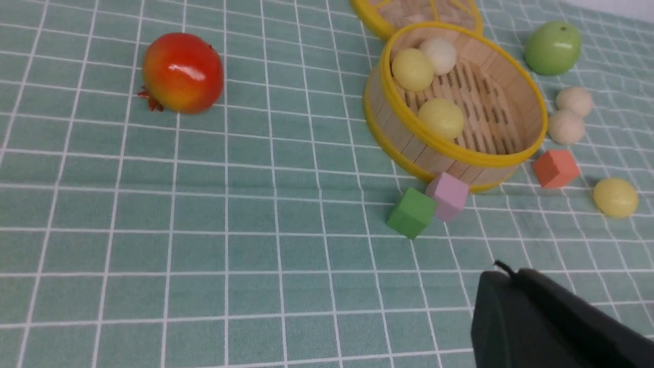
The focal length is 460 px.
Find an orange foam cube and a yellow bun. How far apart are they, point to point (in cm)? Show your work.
Orange foam cube: pixel (555, 167), depth ≈ 56.8 cm
Yellow bun: pixel (412, 68), depth ≈ 54.8 cm
Difference in the image plane ≈ 21.3 cm
Depth difference = 56.8 - 54.8 = 2.0 cm
Total distance = √(difference in the image plane² + depth difference²) = √(21.3² + 2.0²) = 21.4 cm
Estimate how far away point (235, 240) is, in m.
0.421
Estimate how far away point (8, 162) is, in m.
0.397
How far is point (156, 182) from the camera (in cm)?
42.9
